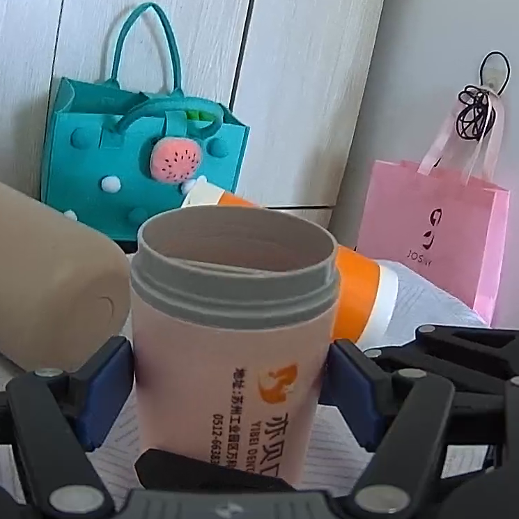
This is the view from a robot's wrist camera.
Q: Based on the image, is the pink cup located at (233, 289) more than 8.3 cm across?
A: no
Q: which direction does the pink cup located at (233, 289) need to be dragged to reach the pink bag located at (434, 220), right or left?
A: right
Q: Is the pink cup located at (233, 289) farther from the camera or closer to it than the pink bag located at (434, 220)?
A: closer
